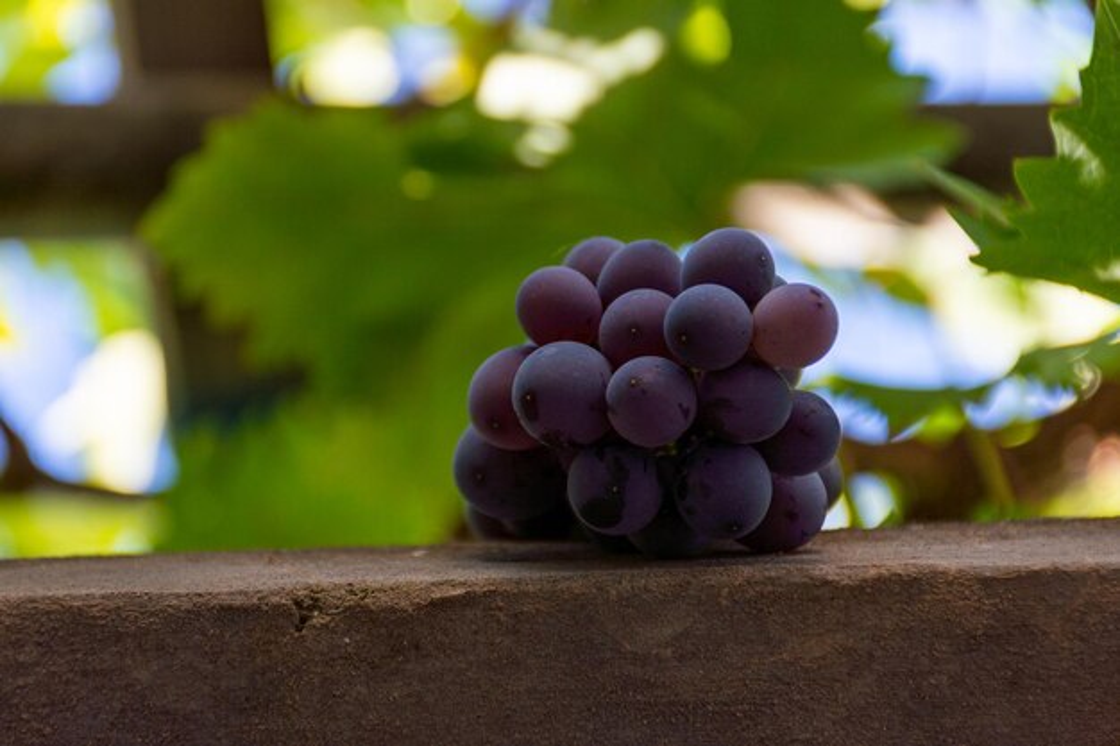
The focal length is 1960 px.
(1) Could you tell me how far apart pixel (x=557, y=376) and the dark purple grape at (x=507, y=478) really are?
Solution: 36 millimetres
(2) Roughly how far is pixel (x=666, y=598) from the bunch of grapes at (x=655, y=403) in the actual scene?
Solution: 34 millimetres
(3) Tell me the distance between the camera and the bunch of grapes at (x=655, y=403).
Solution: 341 millimetres
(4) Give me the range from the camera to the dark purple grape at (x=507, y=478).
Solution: 374 millimetres
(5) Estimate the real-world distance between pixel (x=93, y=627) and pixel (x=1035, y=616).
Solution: 159 millimetres
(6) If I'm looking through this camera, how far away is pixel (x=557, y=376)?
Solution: 346 millimetres
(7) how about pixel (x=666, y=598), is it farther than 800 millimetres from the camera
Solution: No
